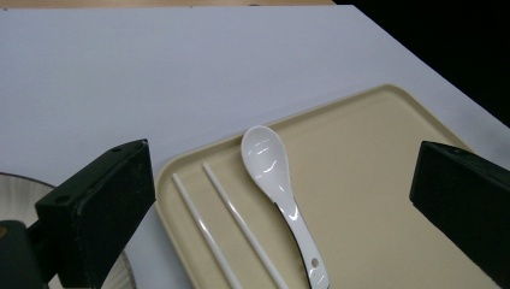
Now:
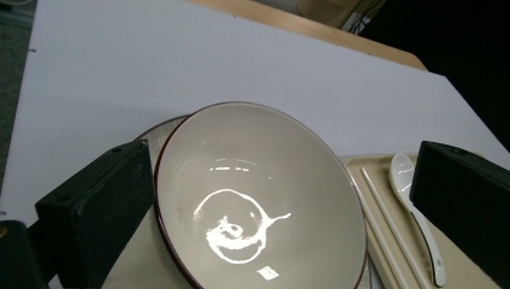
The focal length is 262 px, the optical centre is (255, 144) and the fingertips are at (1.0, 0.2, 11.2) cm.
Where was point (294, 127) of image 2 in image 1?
out of view
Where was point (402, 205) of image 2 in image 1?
[266, 195]
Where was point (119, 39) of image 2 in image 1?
out of view
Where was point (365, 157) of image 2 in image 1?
[206, 146]
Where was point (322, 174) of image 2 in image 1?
out of view
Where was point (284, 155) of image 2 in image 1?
out of view
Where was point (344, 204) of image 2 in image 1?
out of view
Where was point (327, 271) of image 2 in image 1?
out of view
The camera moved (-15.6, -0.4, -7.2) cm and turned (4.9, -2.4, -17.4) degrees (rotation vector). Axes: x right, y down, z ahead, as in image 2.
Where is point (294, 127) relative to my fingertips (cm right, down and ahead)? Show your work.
Match in image 1: out of view, so can't triangulate
Estimated depth ≈ 16.8 cm
Right of the camera = (x - centre x) × depth / focal length = (294 - 255) × 16.8 / 262 = 2.5 cm
Down from the camera = (y - centre y) × depth / focal length = (127 - 144) × 16.8 / 262 = -1.1 cm
Offset = (right, down, depth) - fingertips = (2.5, -1.1, 16.8) - (1.0, 0.2, 11.2) = (1.5, -1.3, 5.6) cm
If I closed now, would that point be between the fingertips? no
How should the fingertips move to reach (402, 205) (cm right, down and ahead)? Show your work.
Match in image 1: (266, 195)
Lens distortion: small
With the camera's turn undone = (266, 195) rotated by (-4.9, 2.4, 17.4) degrees = (258, 221)
Disparity in x = 258 - 402 = -144 px
Pixels from centre = 258 - 255 = 3 px
Depth = (focal length × move right - pixels from centre × move ahead) / disparity = (262 × (-15.6) - 3 × (-7.2)) / (-144) = (-4087.2 - (-21.6)) / (-144) = -4065.6 / (-144) = 28.2 cm
Right of the camera = (x - centre x) × depth / focal length = (402 - 255) × 28.2 / 262 = 15.8 cm
Down from the camera = (y - centre y) × depth / focal length = (205 - 144) × 28.2 / 262 = 6.6 cm
Offset = (right, down, depth) - fingertips = (15.8, 6.6, 28.2) - (1.0, 0.2, 11.2) = (14.8, 6.4, 17.0) cm
If I closed now, would that point be between the fingertips? no
